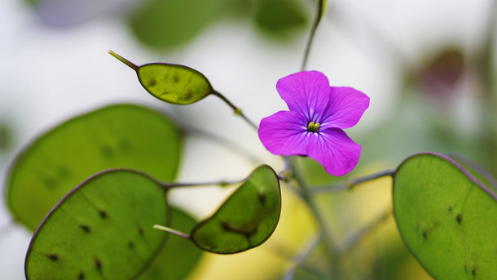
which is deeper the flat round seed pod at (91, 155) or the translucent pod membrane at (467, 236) the flat round seed pod
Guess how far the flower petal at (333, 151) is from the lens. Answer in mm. about 151 mm
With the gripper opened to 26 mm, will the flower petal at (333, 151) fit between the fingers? yep
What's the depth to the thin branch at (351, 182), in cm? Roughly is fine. about 18 cm
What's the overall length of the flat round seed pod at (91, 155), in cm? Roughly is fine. about 5 cm
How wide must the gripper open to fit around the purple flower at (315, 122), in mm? about 22 mm
